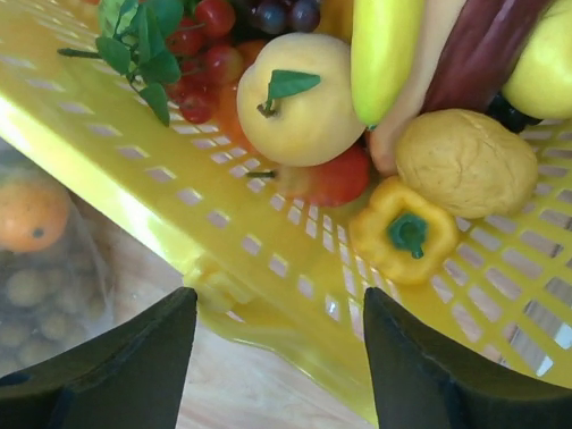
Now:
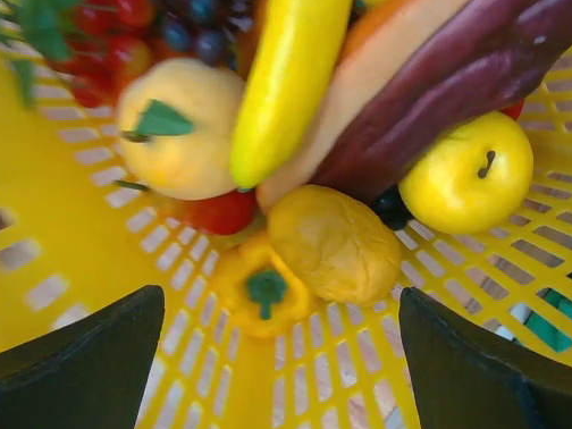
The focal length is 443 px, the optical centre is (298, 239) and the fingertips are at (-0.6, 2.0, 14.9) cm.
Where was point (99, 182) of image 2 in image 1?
[235, 175]
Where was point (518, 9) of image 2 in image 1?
out of view
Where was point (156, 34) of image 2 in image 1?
[242, 38]
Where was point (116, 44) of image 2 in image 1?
[210, 57]
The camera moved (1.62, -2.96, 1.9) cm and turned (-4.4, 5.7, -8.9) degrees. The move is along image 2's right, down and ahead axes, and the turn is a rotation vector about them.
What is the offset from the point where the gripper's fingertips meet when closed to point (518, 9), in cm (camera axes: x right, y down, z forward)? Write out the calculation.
Match in image 1: out of view, so can't triangulate
Depth by eye ≈ 18.1 cm
Right of the camera ≈ 9.1 cm
Down from the camera ≈ -9.5 cm
Offset = (right, down, depth) - fingertips = (9.1, -9.5, 18.1) - (-0.6, 2.0, 14.9) = (9.7, -11.5, 3.2) cm
Is that point where the fingertips would close? no
